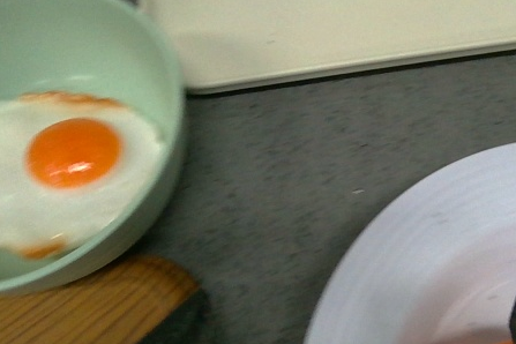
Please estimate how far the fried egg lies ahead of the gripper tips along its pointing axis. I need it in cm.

9.7 centimetres

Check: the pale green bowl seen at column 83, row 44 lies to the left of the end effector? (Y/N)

Y

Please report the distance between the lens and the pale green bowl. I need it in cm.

20.7 centimetres

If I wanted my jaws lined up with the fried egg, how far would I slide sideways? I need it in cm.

12.1 centimetres to the left

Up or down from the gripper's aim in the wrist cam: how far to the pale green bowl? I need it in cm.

3.4 centimetres up

